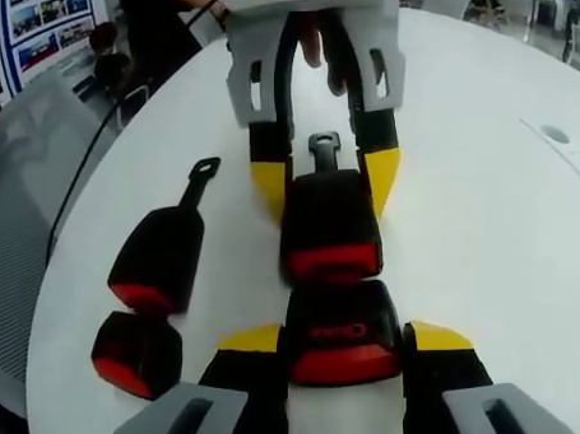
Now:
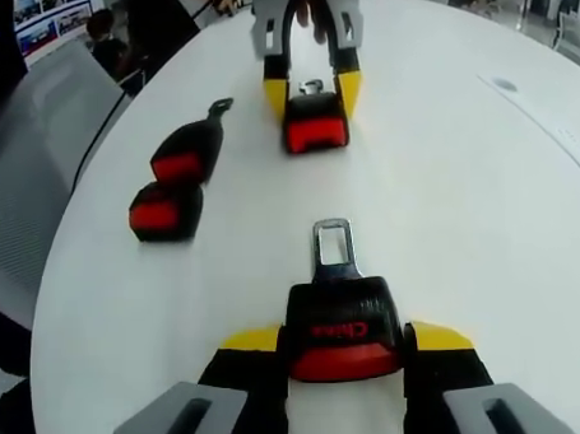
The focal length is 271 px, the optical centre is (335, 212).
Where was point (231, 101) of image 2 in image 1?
[218, 162]
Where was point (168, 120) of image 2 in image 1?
[145, 181]
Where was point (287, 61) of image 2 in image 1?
[287, 126]
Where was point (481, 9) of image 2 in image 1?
[489, 21]
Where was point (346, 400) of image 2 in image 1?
moved
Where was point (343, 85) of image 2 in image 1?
[371, 170]
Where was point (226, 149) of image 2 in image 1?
[209, 246]
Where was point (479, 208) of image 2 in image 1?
[541, 358]
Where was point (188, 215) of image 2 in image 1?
[161, 381]
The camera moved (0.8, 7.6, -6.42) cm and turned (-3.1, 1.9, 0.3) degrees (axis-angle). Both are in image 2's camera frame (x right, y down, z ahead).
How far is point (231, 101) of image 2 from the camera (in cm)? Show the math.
Match in image 1: (218, 162)
Lens distortion: too large to triangulate
Depth ≈ 29.3 cm
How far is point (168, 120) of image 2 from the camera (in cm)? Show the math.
Match in image 1: (145, 181)
Lens distortion: too large to triangulate
Depth ≈ 29.1 cm
